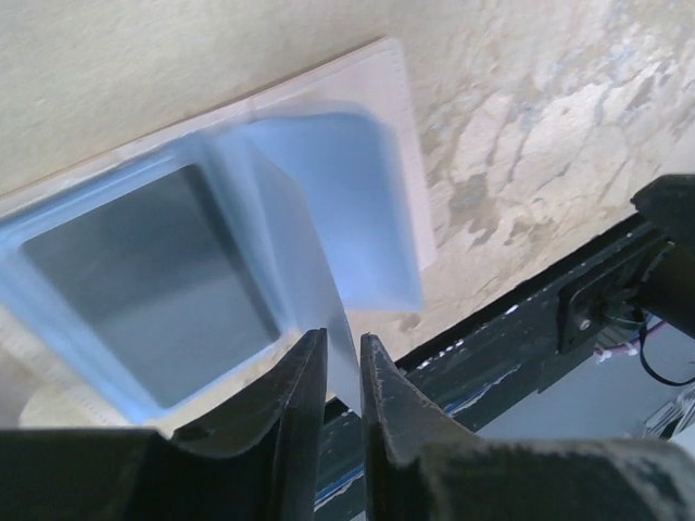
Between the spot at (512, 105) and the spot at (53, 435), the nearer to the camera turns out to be the spot at (53, 435).
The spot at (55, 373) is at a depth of 16.8 cm.
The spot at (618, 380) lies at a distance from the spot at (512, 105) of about 39.9 cm.
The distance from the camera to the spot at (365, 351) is 12.1 cm.
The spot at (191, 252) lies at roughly 16.0 cm from the camera.
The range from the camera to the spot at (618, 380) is 48.3 cm.
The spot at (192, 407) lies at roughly 20.7 cm from the camera.
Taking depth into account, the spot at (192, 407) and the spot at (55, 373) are 5.8 cm apart.
